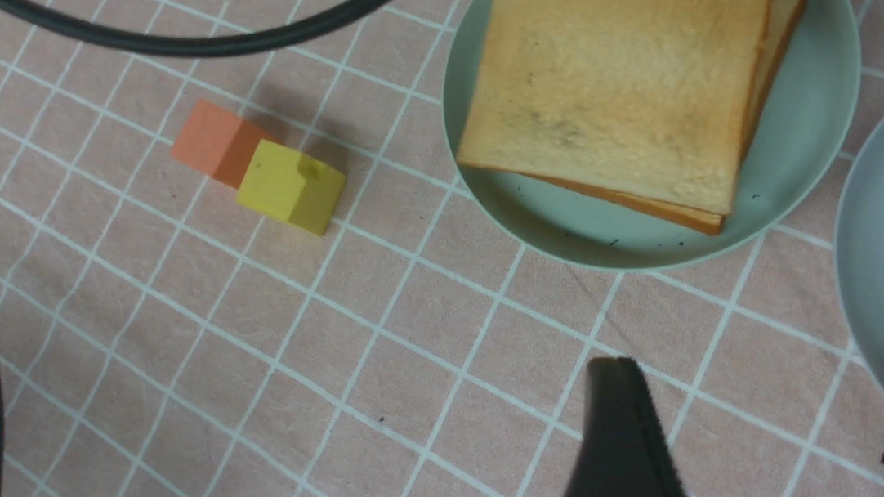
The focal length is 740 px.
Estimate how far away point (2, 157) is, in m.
0.493
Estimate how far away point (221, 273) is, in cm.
41.1
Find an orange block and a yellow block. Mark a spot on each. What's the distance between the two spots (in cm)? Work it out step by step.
Orange block: pixel (215, 145), depth: about 38.8 cm
Yellow block: pixel (291, 186), depth: about 36.7 cm
Gap in the image plane: about 5.0 cm
Depth gap = 38.8 - 36.7 = 2.1 cm
Total distance = sqrt(gap in the image plane^2 + depth gap^2) = sqrt(5.0^2 + 2.1^2) = 5.4 cm
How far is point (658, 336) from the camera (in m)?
0.324
